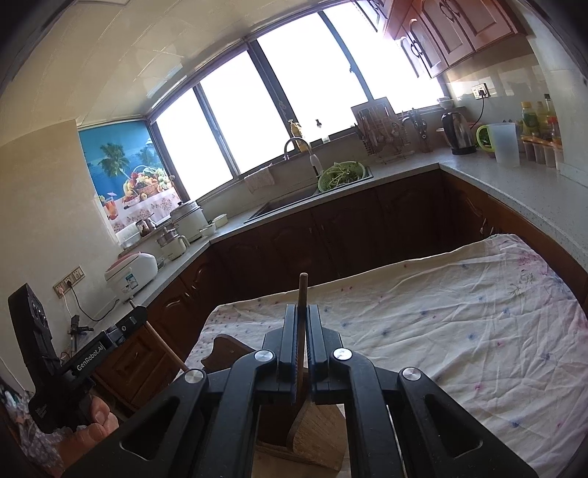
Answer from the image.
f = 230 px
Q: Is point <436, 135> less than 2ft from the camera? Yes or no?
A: no
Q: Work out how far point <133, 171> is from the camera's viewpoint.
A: That's 5.2ft.
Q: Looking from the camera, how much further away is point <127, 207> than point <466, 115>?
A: Close to 1.3ft.
